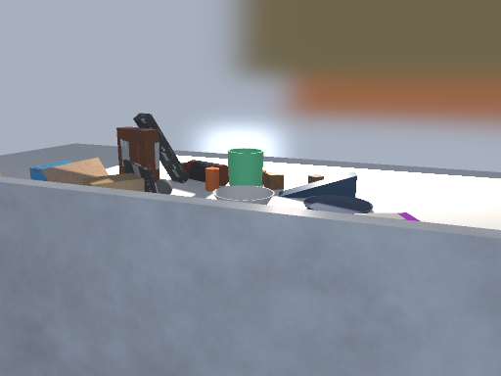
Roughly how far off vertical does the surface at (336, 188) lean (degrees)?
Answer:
0
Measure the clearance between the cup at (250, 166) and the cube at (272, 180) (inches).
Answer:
1.1
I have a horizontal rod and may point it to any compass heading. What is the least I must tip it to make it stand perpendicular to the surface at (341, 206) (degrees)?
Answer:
89
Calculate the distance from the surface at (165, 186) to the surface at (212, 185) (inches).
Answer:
4.6
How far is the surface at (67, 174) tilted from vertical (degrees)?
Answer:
34
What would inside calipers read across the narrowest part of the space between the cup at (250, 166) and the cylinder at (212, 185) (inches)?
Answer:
1.1
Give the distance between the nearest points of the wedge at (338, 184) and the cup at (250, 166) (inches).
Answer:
1.6
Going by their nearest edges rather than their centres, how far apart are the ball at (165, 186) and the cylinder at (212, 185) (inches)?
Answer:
3.4
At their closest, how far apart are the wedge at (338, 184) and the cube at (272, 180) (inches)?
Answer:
0.8
